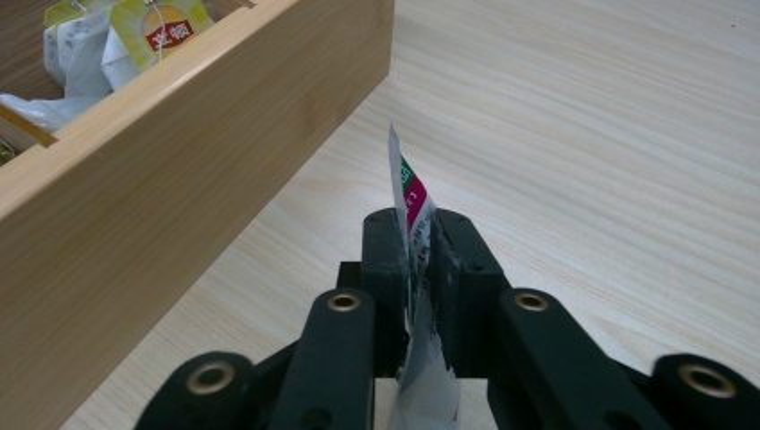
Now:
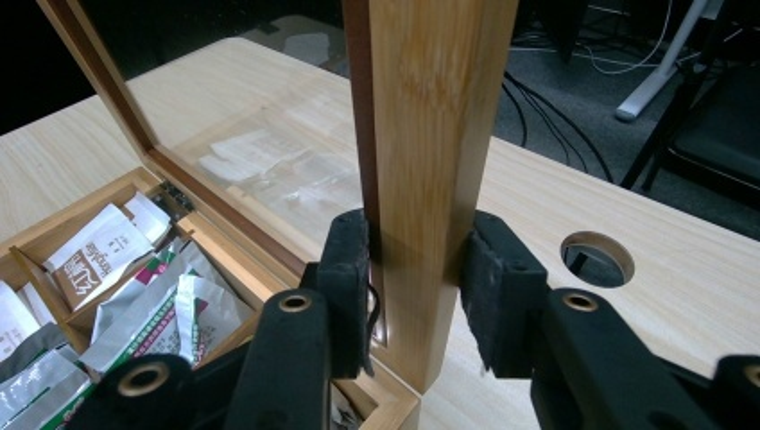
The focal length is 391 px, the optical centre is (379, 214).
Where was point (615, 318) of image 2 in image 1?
on the gripper
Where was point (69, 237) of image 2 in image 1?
out of view
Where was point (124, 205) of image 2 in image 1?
out of view
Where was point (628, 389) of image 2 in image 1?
on the gripper
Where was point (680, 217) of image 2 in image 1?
out of view
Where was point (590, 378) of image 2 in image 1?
on the gripper
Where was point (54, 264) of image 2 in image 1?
out of view
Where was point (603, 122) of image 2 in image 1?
out of view
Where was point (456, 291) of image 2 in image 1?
on the gripper
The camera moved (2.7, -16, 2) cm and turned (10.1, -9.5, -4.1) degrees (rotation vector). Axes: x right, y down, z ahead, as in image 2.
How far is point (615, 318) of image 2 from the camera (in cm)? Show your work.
Same point in image 1: it moves with the camera, so can't triangulate
Estimated depth: about 6.4 cm
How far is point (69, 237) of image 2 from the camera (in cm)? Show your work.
Same point in image 1: out of view, so can't triangulate
Estimated depth: about 23.0 cm
